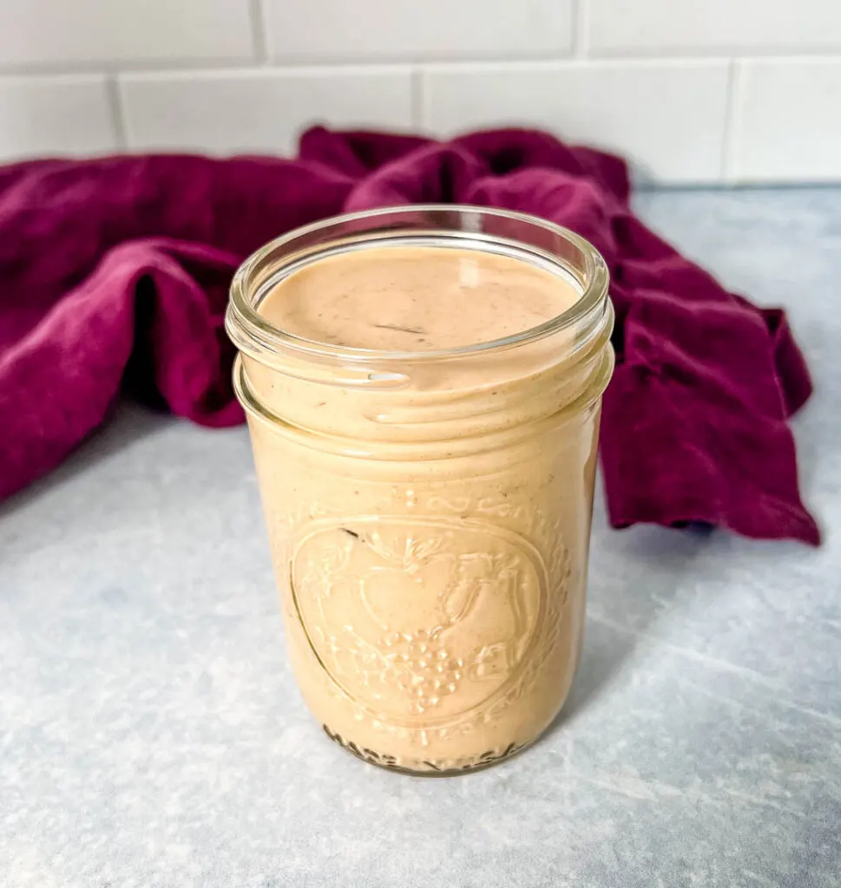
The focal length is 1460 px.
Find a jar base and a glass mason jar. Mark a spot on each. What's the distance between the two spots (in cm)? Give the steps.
Jar base: at (427, 764), depth ≈ 30.6 cm
Glass mason jar: at (431, 498), depth ≈ 27.3 cm
Offset in the image plane ≈ 5.7 cm
Depth offset = 30.6 − 27.3 = 3.3 cm
Distance = √(offset in the image plane² + depth offset²) = √(5.7² + 3.3²) = 6.6 cm
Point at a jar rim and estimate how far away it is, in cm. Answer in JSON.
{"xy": [305, 347], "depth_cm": 26.6}
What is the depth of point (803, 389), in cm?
42.1
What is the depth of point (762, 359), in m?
0.40
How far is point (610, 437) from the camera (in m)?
0.38
